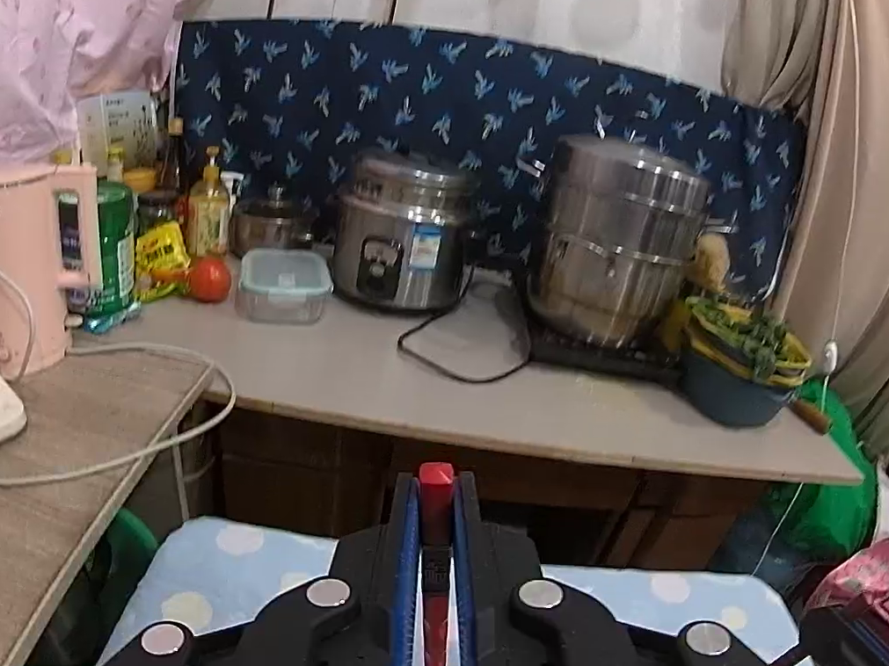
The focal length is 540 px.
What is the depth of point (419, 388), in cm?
74.2
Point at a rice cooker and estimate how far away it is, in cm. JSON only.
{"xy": [404, 243], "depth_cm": 87.0}
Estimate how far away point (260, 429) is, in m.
0.807
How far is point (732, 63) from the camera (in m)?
1.037
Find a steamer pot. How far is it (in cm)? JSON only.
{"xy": [619, 243], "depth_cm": 78.0}
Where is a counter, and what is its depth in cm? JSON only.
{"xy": [522, 393], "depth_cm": 78.1}
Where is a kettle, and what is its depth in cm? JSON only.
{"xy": [30, 270], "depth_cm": 49.5}
